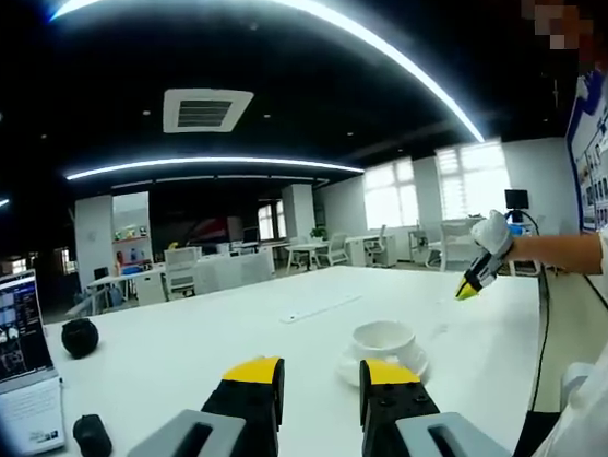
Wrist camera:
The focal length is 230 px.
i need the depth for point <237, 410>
6.1 cm
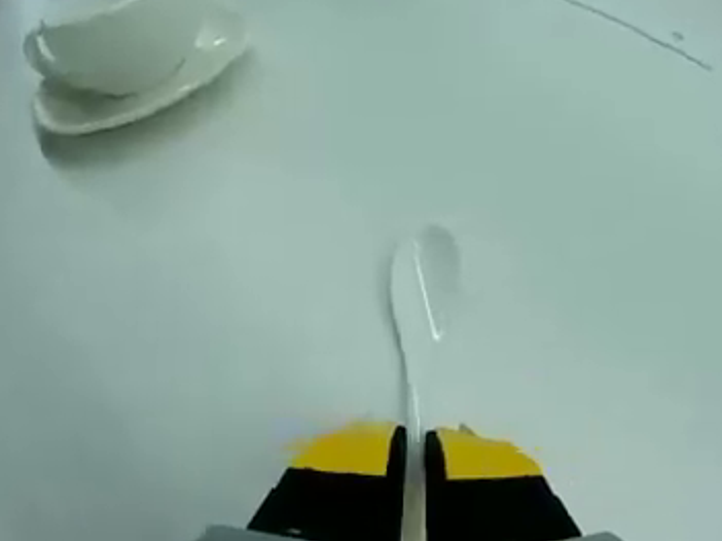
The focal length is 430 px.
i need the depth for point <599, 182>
18.5 cm
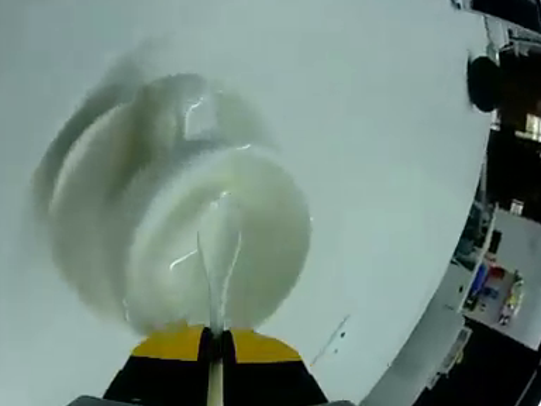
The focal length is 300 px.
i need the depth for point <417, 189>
43.1 cm
